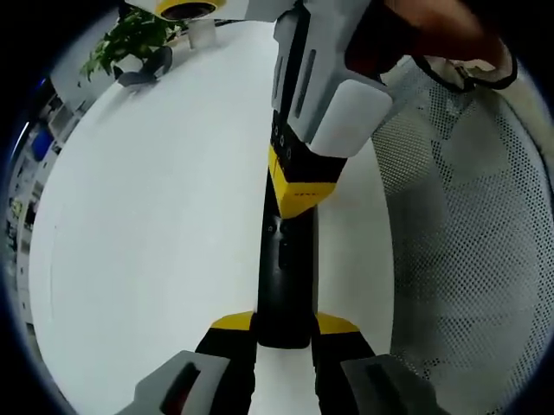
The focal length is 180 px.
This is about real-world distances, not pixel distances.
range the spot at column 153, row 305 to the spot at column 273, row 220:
5.3 in
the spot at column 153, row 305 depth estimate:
4.8 in
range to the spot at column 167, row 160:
6.8 in
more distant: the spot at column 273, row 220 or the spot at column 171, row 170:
the spot at column 171, row 170
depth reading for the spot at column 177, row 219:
5.9 in
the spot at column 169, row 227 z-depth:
5.7 in
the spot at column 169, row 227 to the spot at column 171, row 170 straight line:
2.6 in
